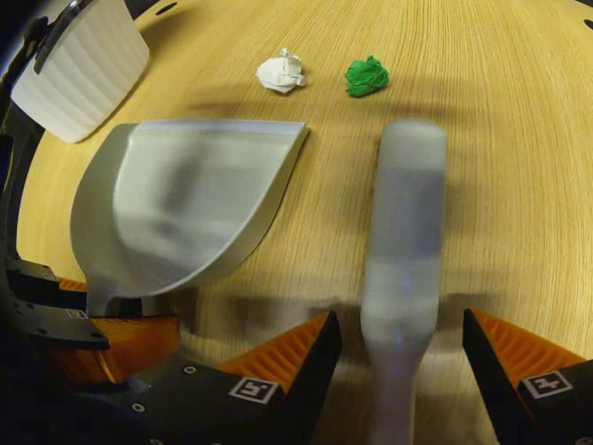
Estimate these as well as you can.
How far off is point (198,35) from whoever took this picture?
around 0.304 meters
How far off is point (251,154) from whoever took this picture?
around 0.205 meters
How far off is the broom at pixel (399,238) from whoever took this picture?
around 0.125 meters
